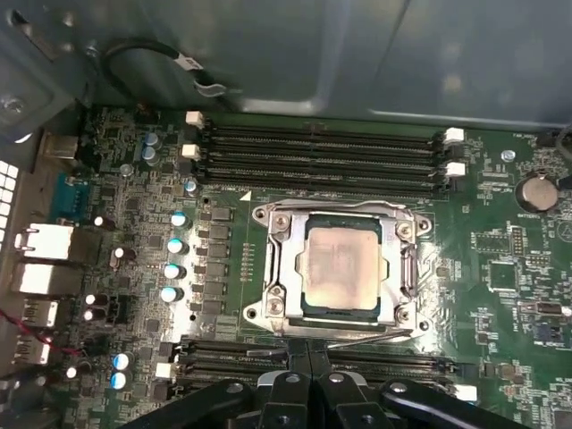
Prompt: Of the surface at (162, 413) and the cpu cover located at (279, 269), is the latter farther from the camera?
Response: Yes.

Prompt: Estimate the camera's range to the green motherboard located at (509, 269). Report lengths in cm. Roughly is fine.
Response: The depth is 20 centimeters.

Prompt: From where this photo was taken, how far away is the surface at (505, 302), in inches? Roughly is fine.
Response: Looks like 8 inches.

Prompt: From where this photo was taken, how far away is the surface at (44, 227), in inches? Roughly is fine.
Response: 7 inches from the camera.

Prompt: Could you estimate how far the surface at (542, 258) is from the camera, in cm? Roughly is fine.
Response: Estimated at 20 centimeters.

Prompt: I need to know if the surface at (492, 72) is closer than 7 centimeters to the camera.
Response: No.

